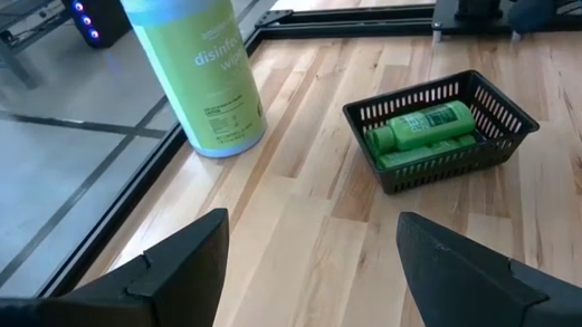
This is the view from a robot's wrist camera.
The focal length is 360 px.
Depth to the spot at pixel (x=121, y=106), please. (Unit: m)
Approx. 2.558 m.
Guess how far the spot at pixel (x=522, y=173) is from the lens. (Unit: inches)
Approx. 14.3 in.
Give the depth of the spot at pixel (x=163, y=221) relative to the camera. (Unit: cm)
Approx. 41.2 cm.
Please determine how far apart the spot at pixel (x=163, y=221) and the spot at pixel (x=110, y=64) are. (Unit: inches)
Approx. 128.3 in.
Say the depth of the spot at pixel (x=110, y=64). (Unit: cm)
Approx. 316.7 cm.
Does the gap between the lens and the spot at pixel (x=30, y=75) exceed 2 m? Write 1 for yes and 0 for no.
1
